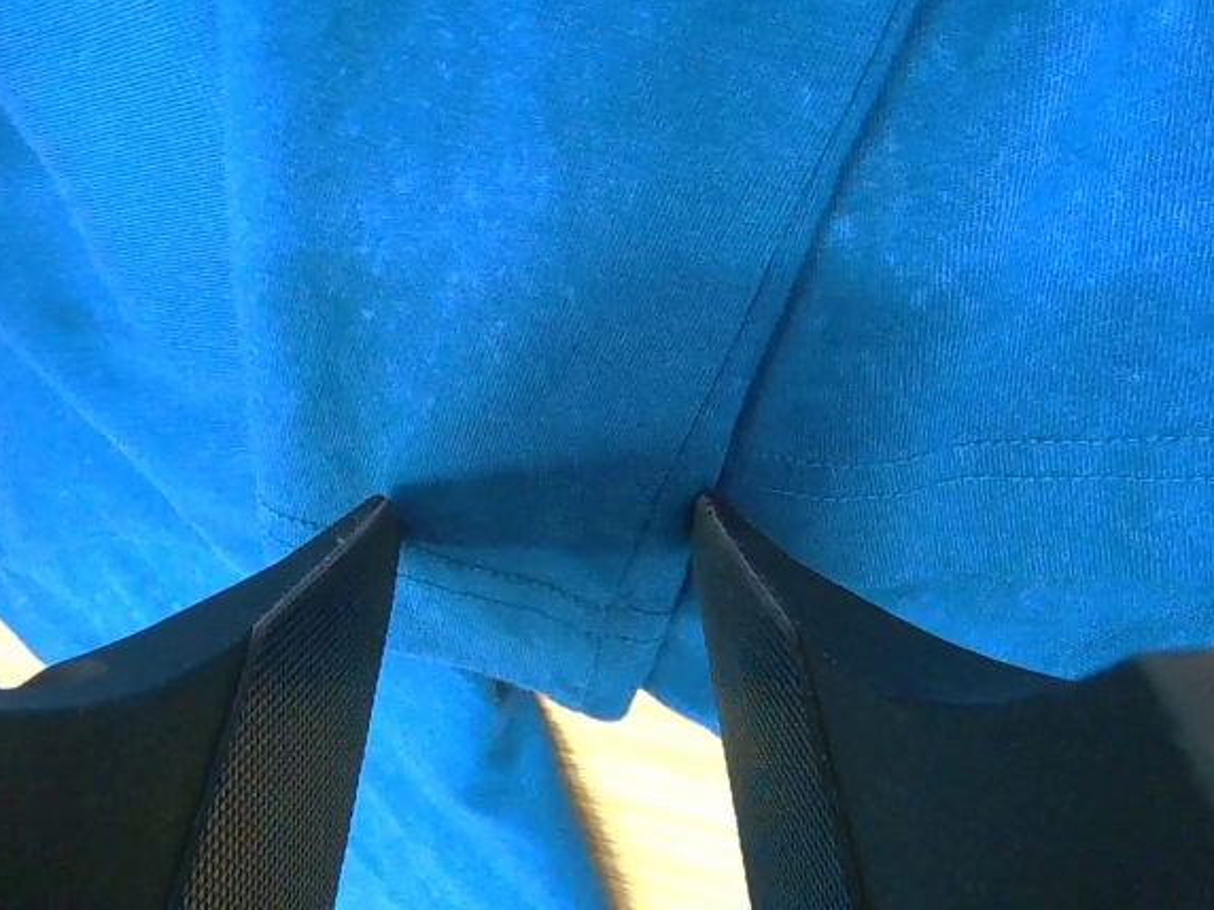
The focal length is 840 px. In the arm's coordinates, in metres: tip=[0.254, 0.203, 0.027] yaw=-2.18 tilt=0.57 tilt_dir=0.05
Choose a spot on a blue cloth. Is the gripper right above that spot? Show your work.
Blue cloth: pixel (538, 219)
Where the gripper would land: (540, 515)
Offset right in the image ≈ 0.002 m
Offset up in the image ≈ 0.054 m
Image right, in the arm's axes = (cos(yaw), sin(yaw)) = (cos(-2.18), sin(-2.18)) = (-0.572, -0.820)
Image up, in the arm's axes = (-sin(yaw), cos(yaw)) = (0.820, -0.572)
Move = offset right × image right + offset up × image up = 0.002 × (-0.572, -0.820) + 0.054 × (0.820, -0.572) = (0.043, -0.033) m
Goal = tip + move = (0.254, 0.203) + (0.043, -0.033) = (0.297, 0.170) m
Length of the move = √(0.043² + (-0.033)²) = 0.054 m
Lined up (within 0.02 m)? 0.054 ≥ 0.02, so no
